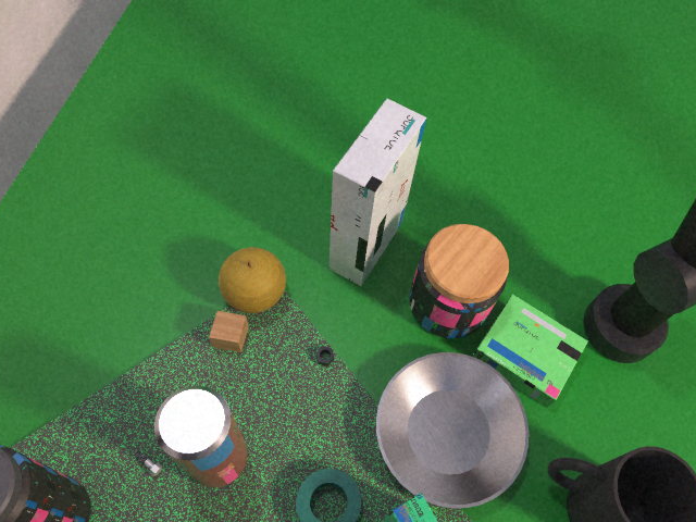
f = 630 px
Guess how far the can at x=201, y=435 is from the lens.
17.6 in.
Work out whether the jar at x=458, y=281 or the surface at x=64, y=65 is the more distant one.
The surface at x=64, y=65.
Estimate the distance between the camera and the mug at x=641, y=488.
21.9 in.
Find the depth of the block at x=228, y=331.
23.5 in.
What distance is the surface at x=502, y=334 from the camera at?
24.0 in.
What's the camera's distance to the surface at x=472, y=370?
23.6 in.
